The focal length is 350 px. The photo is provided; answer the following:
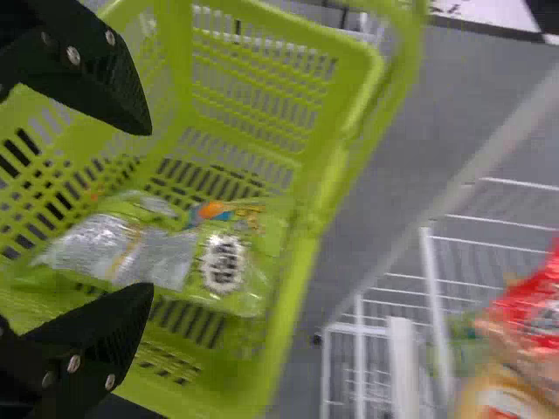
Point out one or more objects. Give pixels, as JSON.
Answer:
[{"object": "lime-green basket", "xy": [278, 327]}, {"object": "green snack bag", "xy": [188, 258]}]

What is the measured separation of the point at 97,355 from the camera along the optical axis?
118 millimetres

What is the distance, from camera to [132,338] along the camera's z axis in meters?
0.138

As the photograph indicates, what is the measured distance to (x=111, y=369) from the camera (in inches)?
4.89
